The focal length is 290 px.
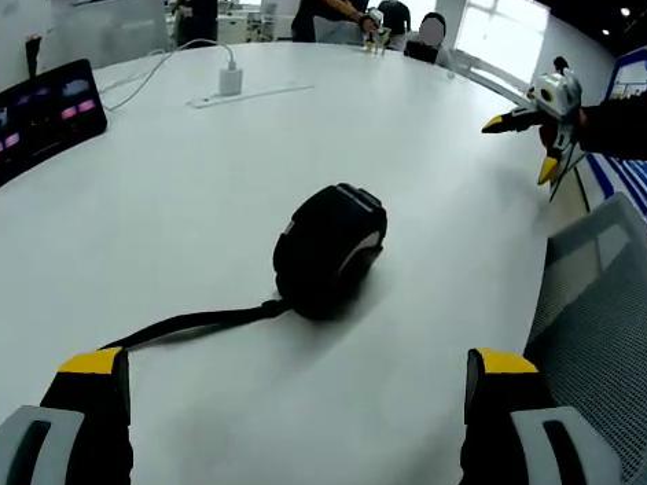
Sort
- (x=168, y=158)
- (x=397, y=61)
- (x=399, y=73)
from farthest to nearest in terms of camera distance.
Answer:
1. (x=397, y=61)
2. (x=399, y=73)
3. (x=168, y=158)

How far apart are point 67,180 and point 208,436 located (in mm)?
350

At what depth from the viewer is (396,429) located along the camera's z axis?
169 millimetres

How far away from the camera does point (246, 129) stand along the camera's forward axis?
41.6cm

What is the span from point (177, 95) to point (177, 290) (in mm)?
476

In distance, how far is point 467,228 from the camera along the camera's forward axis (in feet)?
1.13

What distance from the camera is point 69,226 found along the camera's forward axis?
0.22 metres

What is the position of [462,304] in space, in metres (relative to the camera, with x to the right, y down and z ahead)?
(0.137, 0.063, 0.261)

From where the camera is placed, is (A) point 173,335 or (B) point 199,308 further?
(B) point 199,308

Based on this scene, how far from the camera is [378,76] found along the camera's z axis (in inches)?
34.99

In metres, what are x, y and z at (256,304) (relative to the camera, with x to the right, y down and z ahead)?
(-0.052, 0.049, 0.219)

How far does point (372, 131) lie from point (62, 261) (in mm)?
508

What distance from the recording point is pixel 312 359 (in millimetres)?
196

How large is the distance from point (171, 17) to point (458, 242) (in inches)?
133.25

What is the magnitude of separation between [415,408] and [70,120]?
0.57m

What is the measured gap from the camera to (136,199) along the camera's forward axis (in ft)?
0.88

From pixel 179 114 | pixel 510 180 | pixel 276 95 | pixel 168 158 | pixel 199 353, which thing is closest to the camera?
pixel 199 353

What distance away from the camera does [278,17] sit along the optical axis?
4373mm

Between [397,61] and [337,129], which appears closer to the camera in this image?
[337,129]

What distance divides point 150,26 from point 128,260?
1060mm

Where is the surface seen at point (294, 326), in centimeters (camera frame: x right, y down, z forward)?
(-2.1, 6.3, 21.2)

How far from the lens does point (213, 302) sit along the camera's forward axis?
0.21 metres
